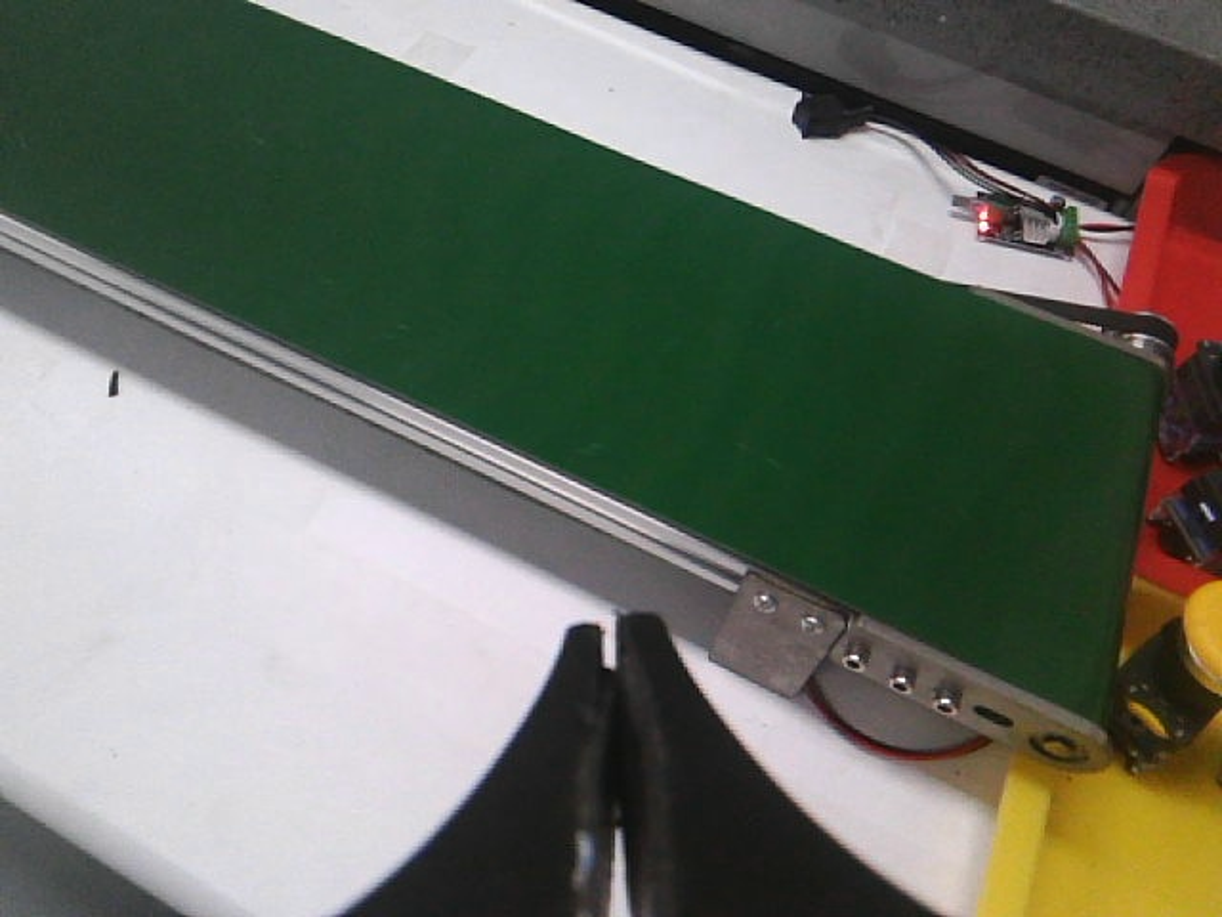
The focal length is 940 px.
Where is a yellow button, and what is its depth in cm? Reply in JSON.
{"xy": [1203, 612], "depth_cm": 28.4}
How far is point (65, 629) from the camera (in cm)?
32.7
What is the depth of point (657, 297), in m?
0.342
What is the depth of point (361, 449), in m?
0.377
